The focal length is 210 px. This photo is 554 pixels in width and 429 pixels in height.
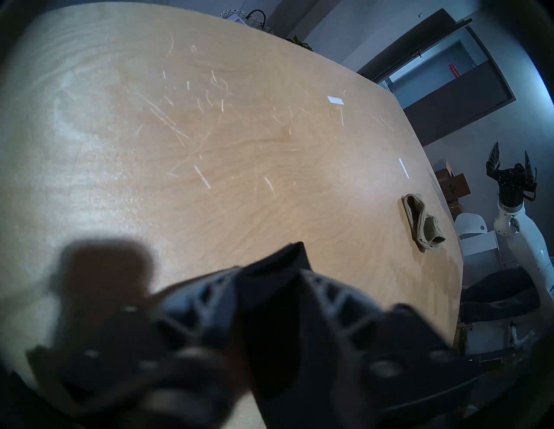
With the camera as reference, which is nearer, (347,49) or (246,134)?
(246,134)

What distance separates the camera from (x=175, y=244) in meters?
0.106

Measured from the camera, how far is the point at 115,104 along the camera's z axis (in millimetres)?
106

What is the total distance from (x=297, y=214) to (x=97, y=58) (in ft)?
0.587

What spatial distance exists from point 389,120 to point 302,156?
0.401 metres

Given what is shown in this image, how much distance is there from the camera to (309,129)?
22.2 centimetres

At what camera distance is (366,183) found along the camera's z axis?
0.870ft

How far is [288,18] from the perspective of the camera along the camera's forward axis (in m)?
1.610

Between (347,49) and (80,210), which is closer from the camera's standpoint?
(80,210)

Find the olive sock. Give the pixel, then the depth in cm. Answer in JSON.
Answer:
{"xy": [422, 222], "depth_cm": 31.1}

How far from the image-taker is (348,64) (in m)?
2.539

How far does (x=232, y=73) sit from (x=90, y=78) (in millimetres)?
115

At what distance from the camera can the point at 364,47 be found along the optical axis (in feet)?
7.455

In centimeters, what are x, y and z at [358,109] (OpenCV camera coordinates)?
(14.9, -18.0, 34.7)

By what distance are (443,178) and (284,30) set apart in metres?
2.948

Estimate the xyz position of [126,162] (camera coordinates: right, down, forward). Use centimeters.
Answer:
(-7.7, -2.7, 10.3)

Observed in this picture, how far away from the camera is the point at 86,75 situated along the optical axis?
0.321ft

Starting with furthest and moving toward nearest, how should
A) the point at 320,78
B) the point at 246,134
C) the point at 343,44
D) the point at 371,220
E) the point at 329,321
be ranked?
1. the point at 343,44
2. the point at 320,78
3. the point at 371,220
4. the point at 246,134
5. the point at 329,321
